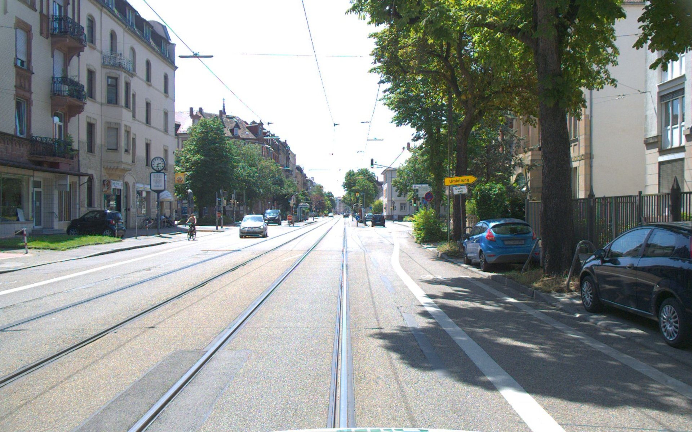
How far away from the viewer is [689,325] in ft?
23.0

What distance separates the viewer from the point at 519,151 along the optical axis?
1761 inches

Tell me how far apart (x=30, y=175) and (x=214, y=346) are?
97.0 ft

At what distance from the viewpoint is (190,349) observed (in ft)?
21.3

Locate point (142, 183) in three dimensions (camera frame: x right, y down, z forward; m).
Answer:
(-17.63, -2.38, 49.09)

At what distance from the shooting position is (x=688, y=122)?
25.1 m

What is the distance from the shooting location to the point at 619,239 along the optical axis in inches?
361

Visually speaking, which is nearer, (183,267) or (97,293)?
(97,293)

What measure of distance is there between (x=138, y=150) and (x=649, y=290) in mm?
46226

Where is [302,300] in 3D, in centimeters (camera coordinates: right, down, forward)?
(-84, 144, 1006)

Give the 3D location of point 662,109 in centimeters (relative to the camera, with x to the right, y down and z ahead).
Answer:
(1473, -465, 2754)

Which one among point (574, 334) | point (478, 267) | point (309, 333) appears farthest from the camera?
point (478, 267)

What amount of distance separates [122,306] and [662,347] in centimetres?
784

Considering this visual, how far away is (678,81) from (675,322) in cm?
2243

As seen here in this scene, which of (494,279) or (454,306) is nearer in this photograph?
(454,306)

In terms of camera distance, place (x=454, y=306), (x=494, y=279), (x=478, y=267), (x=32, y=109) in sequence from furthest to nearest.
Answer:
(x=32, y=109), (x=478, y=267), (x=494, y=279), (x=454, y=306)

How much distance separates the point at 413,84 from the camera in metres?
27.2

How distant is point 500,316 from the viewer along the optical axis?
9.07m

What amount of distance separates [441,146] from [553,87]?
63.8 feet

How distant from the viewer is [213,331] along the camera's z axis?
7505 mm

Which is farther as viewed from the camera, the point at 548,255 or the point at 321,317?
the point at 548,255

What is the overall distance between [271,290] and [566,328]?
556 centimetres

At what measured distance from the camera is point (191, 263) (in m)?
17.6
